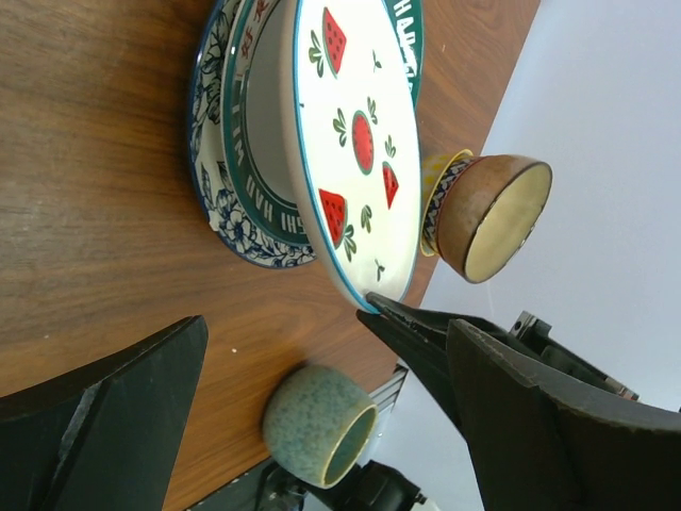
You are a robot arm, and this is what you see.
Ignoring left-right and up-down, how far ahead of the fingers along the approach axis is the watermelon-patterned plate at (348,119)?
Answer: 13.6 cm.
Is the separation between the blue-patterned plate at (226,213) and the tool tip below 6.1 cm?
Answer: Nope.
